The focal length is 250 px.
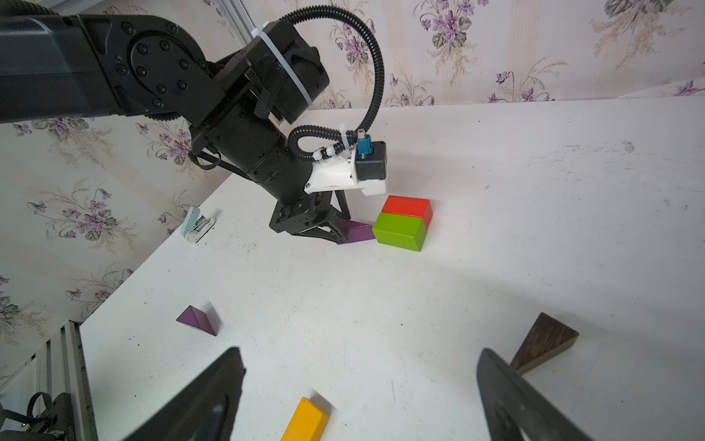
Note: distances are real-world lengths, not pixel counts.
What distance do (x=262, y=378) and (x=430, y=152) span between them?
1.264 feet

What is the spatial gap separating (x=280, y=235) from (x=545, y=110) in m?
0.46

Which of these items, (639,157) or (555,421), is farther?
(639,157)

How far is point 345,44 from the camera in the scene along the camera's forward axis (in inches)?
22.59

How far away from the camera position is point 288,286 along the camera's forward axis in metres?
0.37

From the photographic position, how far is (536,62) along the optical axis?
1.342 ft

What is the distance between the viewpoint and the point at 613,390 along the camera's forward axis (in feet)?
0.61

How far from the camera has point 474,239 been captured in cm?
30.2

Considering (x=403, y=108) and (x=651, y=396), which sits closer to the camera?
(x=651, y=396)

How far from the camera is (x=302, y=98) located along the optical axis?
0.834 feet

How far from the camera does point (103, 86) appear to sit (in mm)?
184

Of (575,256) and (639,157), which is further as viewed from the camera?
(639,157)

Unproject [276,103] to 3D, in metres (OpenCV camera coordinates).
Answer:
(-0.073, -0.106, 0.246)

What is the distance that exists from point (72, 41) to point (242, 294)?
0.32m

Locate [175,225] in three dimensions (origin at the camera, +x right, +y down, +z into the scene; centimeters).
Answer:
(-46.9, 1.1, 67.6)

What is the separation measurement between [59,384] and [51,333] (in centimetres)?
17.6

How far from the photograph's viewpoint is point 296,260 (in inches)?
15.60

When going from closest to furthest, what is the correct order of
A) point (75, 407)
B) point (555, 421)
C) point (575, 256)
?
1. point (555, 421)
2. point (575, 256)
3. point (75, 407)

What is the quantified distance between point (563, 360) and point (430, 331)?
0.11 m

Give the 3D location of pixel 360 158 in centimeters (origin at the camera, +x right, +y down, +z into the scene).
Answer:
(0.8, -5.8, 25.3)

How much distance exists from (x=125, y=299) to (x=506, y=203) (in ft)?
2.30

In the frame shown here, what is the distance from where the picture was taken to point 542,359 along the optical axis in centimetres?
20.0

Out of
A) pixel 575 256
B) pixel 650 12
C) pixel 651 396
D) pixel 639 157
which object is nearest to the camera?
pixel 651 396
